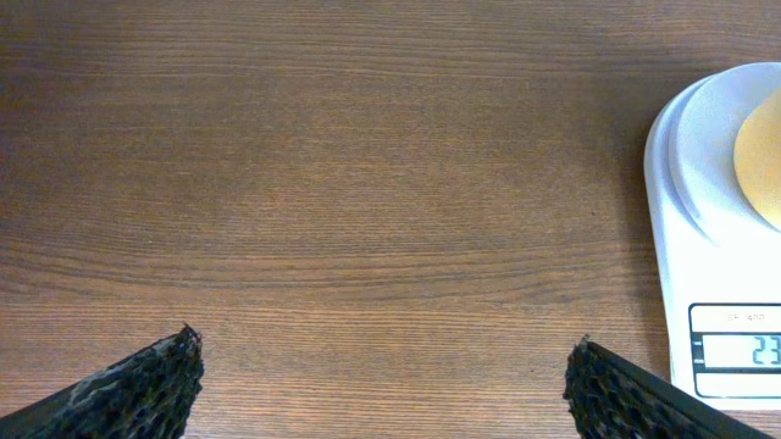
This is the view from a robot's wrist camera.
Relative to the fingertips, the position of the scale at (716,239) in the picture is higher.
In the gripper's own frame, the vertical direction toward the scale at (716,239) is down.
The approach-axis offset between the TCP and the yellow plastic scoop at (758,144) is 14.0 cm.
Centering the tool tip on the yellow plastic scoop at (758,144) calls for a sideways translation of 20.0 cm to the right.
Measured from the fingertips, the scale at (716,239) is 25.0 cm away.
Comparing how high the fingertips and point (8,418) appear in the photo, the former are higher.
